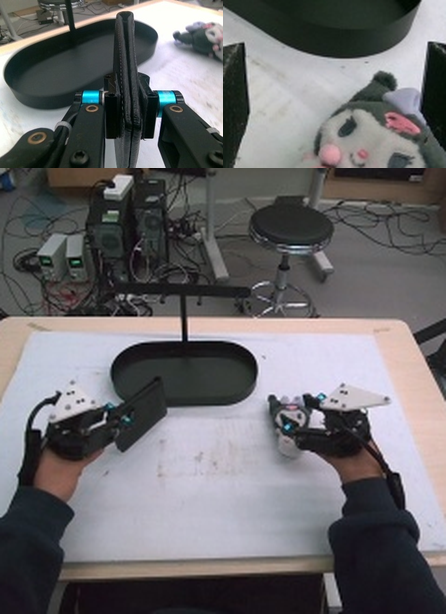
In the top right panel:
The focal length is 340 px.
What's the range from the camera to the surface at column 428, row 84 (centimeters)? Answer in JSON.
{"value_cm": 11.9}
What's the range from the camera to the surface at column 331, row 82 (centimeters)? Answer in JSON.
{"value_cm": 24.5}
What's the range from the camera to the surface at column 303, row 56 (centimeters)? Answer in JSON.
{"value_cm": 26.0}
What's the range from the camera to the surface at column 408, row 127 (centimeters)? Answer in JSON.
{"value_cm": 16.5}
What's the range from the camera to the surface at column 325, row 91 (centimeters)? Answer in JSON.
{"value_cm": 23.9}
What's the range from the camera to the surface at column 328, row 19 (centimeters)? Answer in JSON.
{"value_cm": 29.4}
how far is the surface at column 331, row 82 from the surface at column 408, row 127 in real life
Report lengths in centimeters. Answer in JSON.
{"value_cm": 9.1}
